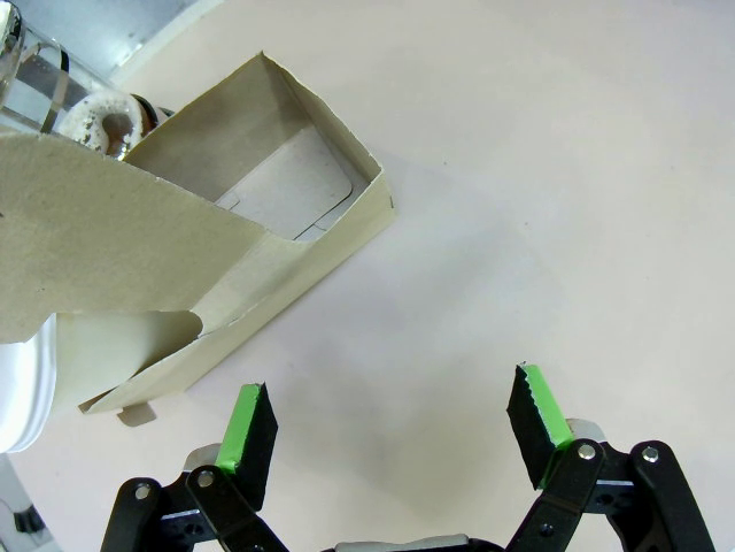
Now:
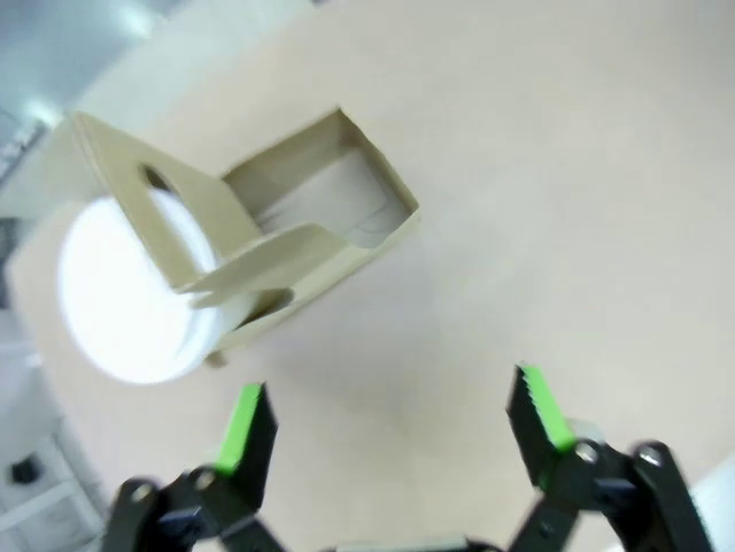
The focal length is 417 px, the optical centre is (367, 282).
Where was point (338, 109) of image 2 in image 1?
[259, 53]
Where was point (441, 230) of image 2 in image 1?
[428, 223]
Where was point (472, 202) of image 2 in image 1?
[468, 183]
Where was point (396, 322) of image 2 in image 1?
[374, 353]
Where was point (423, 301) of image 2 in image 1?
[408, 323]
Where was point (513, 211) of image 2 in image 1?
[524, 191]
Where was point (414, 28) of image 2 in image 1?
out of view
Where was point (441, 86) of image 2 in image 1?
[416, 43]
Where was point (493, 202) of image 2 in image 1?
[496, 182]
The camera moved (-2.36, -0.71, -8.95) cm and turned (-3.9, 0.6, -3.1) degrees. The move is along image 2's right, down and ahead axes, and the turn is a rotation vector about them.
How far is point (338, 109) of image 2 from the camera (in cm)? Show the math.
In image 1: (259, 53)
Lens distortion: too large to triangulate
Depth ≈ 24.0 cm
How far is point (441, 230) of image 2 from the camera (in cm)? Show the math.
In image 1: (428, 223)
Lens distortion: small
Corrected for the turn = (428, 223) rotated by (3.9, -0.6, 3.1) degrees = (428, 197)
Shift in y = 197 - 230 = -33 px
Pixels from centre = 197 - 282 = -85 px
Depth = (focal length × move down - pixels from centre × move ahead) / shift = (417 × (-0.71) - (-85) × (-8.95)) / (-33) = (-296.07 - 760.75) / (-33) = -1056.82 / (-33) = 32.0 cm
